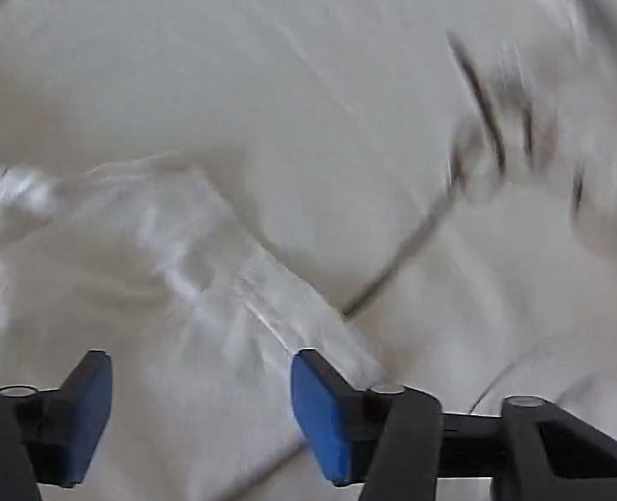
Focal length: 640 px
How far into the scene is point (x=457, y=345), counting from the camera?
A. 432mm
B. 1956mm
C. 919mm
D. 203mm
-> D
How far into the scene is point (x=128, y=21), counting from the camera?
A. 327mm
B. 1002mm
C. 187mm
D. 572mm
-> A
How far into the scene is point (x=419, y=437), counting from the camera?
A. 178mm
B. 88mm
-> B
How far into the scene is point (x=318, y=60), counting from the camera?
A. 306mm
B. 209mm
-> A
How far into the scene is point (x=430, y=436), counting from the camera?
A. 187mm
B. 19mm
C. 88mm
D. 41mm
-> C
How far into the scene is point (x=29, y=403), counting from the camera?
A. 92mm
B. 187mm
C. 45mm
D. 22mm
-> A
